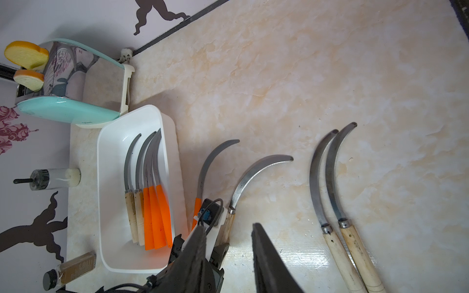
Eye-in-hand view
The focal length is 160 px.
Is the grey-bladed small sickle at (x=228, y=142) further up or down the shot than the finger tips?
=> Up.
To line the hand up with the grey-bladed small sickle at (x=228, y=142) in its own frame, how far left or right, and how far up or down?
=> 0.1in left, 3.6in down.
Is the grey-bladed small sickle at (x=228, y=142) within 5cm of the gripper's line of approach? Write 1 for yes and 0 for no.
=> 0
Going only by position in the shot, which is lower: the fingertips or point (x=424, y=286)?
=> Point (x=424, y=286).
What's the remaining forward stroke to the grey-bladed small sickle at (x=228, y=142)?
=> 11.5in.
